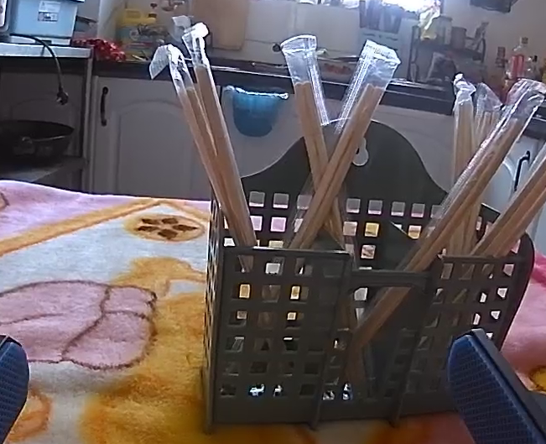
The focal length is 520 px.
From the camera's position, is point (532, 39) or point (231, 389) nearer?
point (231, 389)

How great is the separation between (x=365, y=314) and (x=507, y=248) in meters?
0.087

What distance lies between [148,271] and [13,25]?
1025mm

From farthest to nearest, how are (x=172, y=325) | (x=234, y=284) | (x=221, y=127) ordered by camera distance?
(x=172, y=325) > (x=234, y=284) > (x=221, y=127)

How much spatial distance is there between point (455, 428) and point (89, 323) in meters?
0.252

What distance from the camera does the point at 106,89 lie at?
1569 millimetres

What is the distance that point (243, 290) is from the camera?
0.789ft

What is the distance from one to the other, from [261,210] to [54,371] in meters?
0.157

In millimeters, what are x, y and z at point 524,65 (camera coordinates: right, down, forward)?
(933, -558, 1680)

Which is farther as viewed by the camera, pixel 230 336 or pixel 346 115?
pixel 346 115

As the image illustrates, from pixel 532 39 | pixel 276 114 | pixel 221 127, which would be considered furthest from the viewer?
pixel 532 39

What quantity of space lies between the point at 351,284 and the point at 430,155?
145.1 cm

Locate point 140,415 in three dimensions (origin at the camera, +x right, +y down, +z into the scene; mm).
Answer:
(-70, 105, 259)

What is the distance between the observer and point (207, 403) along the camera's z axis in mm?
255

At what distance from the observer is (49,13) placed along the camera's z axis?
50.82 inches

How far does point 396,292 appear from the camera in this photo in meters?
0.256

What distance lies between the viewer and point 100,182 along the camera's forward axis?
5.429 feet

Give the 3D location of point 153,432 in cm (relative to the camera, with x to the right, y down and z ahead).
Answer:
(-6.0, 11.0, 24.8)

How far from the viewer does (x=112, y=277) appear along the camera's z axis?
42.2cm

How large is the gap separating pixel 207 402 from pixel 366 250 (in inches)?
5.28

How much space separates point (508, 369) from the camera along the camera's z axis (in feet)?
0.304

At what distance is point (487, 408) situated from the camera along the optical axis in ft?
0.304
